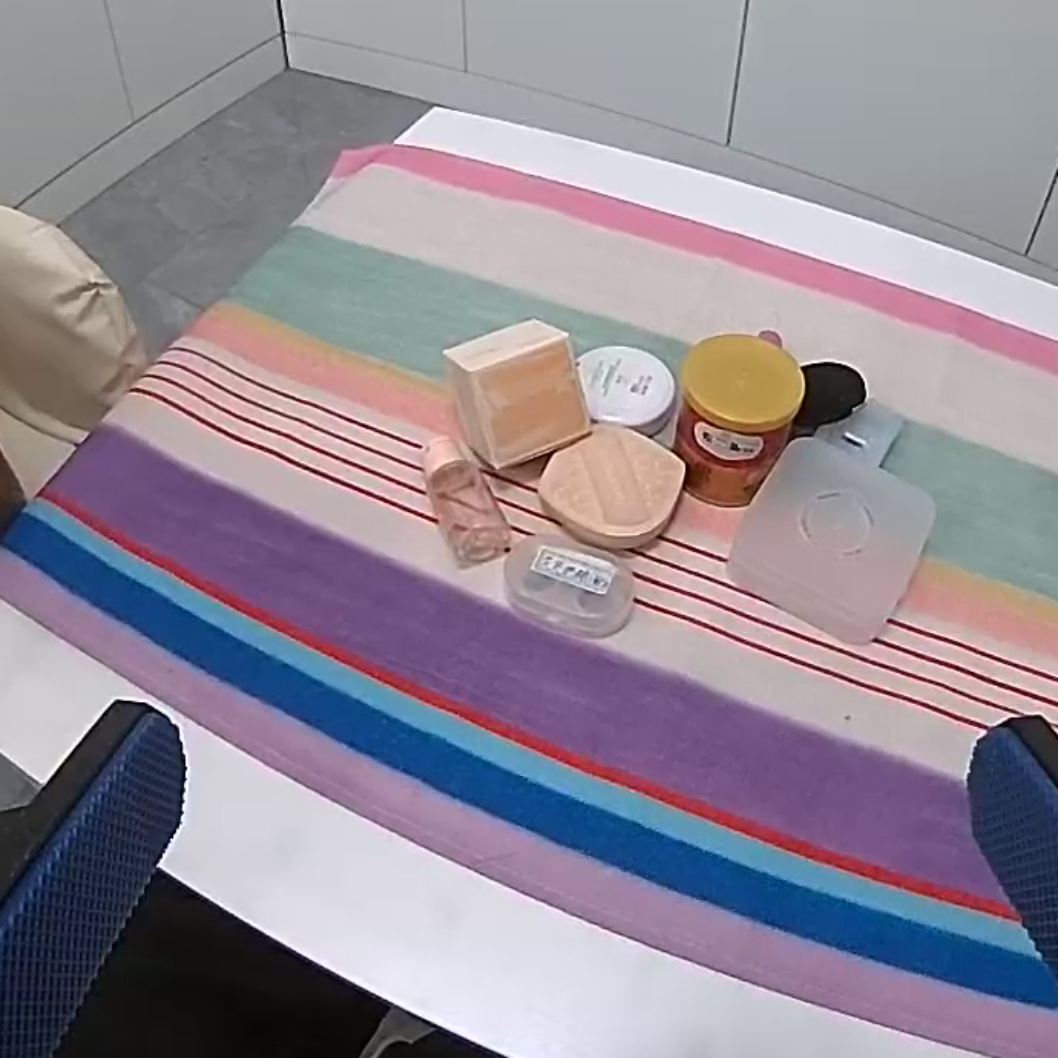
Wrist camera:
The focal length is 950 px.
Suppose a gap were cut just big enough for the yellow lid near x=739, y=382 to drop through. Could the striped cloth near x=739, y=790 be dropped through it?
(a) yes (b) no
b
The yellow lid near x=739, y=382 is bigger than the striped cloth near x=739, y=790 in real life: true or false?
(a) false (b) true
a
